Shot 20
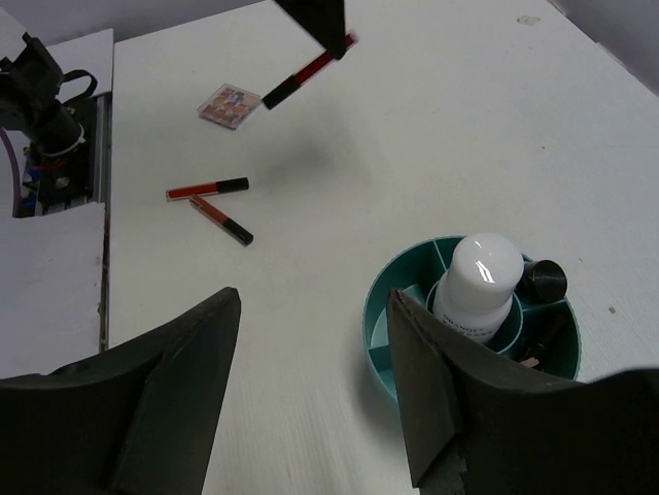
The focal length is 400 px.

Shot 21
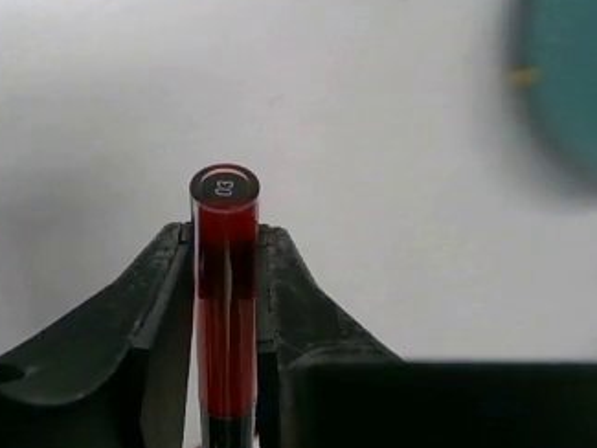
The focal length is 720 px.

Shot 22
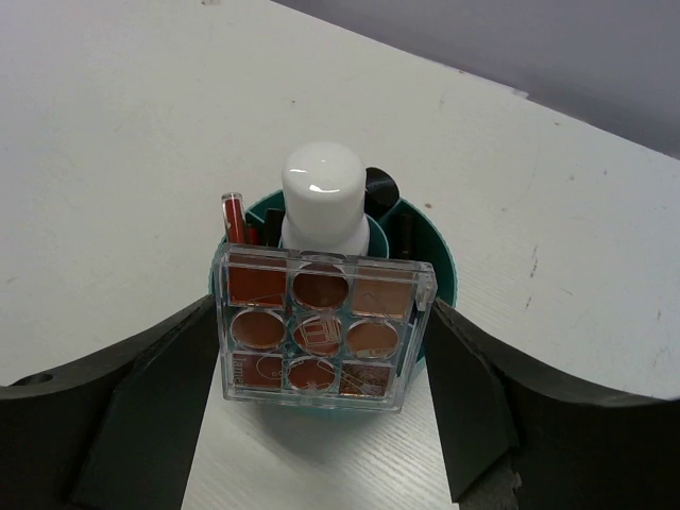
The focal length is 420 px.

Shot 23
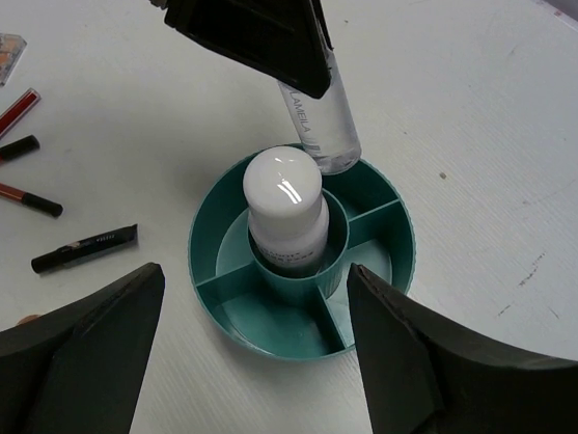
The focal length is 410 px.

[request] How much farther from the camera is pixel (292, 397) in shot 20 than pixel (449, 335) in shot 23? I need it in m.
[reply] 0.280 metres.
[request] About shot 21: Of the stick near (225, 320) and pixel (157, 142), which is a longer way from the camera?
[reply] Pixel (157, 142).
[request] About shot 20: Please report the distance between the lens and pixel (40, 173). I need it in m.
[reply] 0.539 metres.
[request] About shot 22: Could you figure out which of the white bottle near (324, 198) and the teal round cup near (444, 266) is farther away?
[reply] The teal round cup.
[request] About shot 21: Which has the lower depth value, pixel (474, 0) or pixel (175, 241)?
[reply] Pixel (175, 241).
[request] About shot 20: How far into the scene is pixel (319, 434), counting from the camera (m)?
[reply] 0.346 metres.
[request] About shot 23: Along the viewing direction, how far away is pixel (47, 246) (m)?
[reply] 0.377 metres.
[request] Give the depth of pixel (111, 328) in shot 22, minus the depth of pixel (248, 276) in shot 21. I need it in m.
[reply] 0.182 metres.
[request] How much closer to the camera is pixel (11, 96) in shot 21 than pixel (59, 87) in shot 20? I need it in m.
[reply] 0.238 metres.
